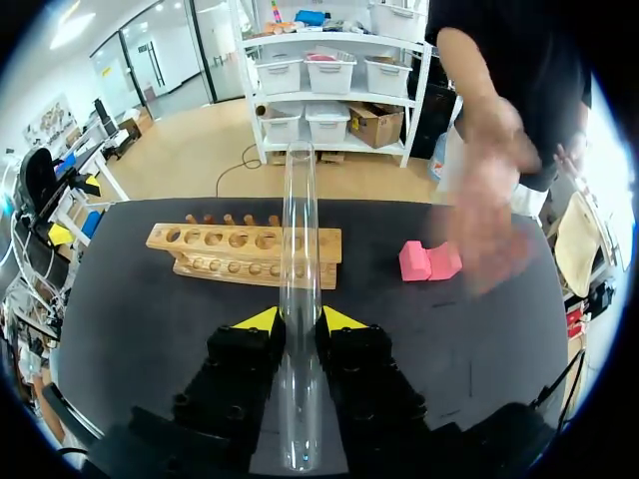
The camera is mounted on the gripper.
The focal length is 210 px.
Query: From the camera's viewpoint, is the test tube at (298, 230) closer in than the wooden rack at (245, 254)? (yes/no)
Result: Yes.
Query: From the camera's viewpoint, is point (337, 53) closer in than point (433, 95)? (yes/no)
Result: Yes.
Query: From the camera's viewpoint, is point (256, 156) closer in than point (436, 111)? (yes/no)
Result: No.
Query: From the camera's viewpoint, is point (361, 69) closer in than point (169, 363)? (yes/no)
Result: No.
